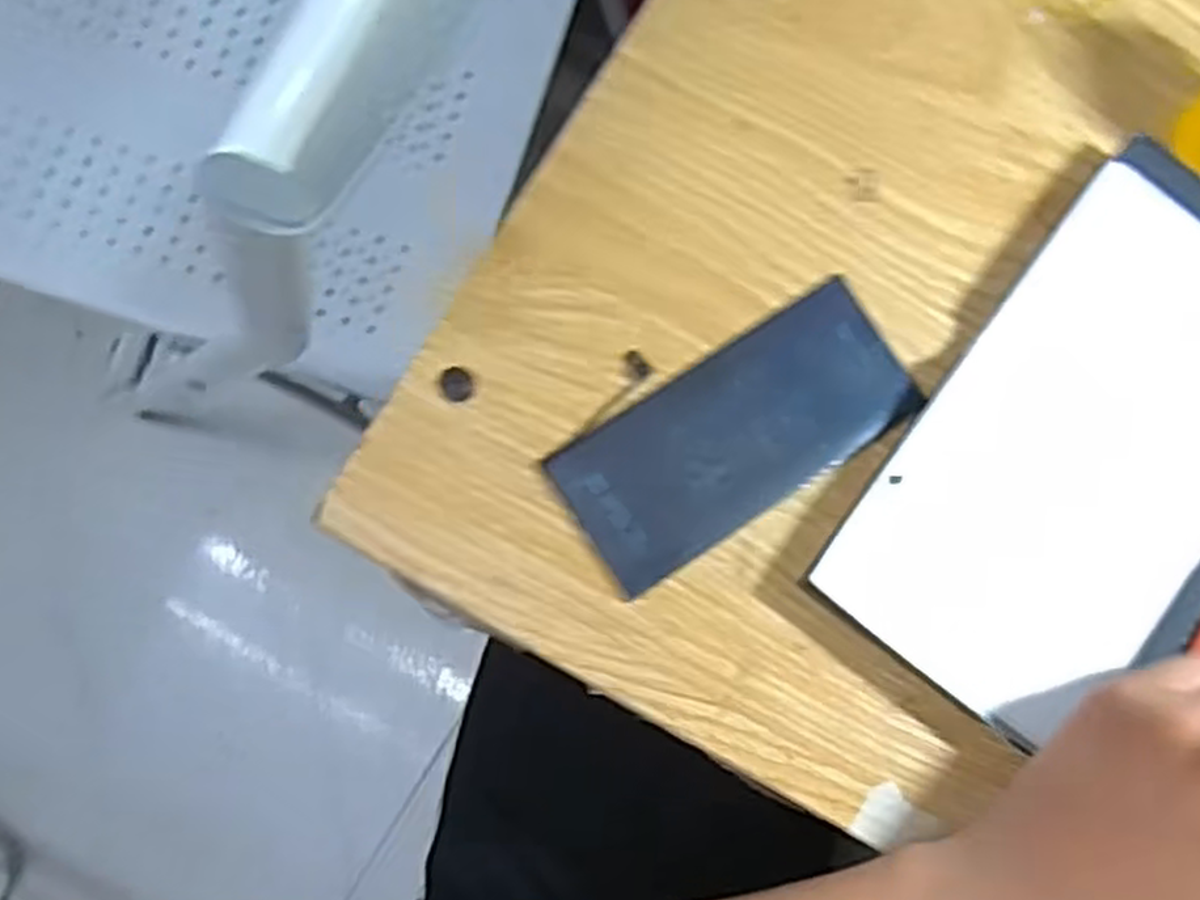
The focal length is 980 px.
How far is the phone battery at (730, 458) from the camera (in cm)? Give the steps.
Edge pixels: (581, 535), (883, 339)
Physical span ≈ 10.8 cm
Span in pixels = √((883 - 581)² + (535 - 339)²) = 360 px
Distance from the camera = focal length × physical span / span in pixels = 980 × 10.8 / 360 = 29.4 cm
